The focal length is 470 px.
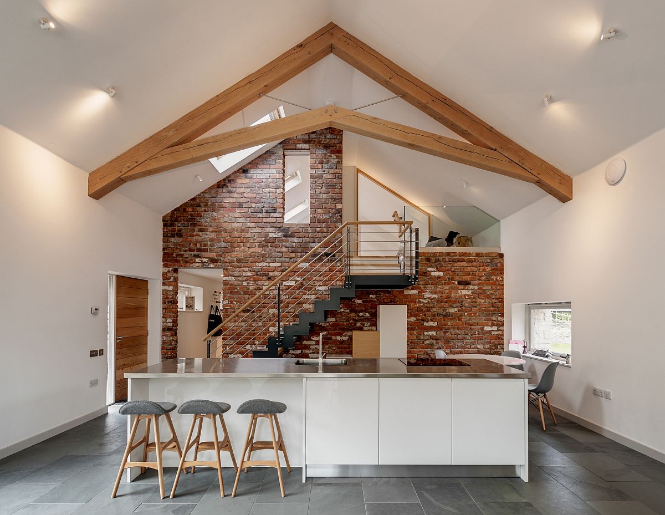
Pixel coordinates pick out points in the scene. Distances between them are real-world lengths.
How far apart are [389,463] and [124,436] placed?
3015 millimetres

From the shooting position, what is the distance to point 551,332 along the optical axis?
6.96m

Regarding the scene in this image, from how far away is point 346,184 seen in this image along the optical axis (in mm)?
8820

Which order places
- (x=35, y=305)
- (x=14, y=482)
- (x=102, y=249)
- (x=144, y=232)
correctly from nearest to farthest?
(x=14, y=482), (x=35, y=305), (x=102, y=249), (x=144, y=232)

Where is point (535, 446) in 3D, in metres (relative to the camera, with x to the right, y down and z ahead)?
(2.05, 1.91, 4.73)

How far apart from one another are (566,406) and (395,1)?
519 centimetres

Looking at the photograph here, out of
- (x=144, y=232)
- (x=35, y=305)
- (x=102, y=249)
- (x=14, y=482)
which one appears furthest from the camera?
(x=144, y=232)

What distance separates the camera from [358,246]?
8.42 m

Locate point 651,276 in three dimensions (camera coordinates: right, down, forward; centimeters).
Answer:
(303, 18, 445)

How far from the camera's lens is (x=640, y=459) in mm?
4332

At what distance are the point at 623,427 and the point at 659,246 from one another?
1.89 metres

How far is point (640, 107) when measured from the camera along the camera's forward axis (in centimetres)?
425

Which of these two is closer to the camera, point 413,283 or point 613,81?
point 613,81

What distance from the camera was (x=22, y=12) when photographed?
342 centimetres

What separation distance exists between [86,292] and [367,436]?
3.97 metres

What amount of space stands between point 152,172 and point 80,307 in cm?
184

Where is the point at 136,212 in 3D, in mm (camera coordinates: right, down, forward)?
(-3039, -694, 7262)

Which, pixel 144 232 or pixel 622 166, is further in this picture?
pixel 144 232

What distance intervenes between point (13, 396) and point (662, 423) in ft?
19.8

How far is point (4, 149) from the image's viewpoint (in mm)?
4410

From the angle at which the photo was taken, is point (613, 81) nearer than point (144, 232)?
Yes

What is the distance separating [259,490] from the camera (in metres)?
3.62

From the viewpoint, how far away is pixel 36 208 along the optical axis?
4863mm
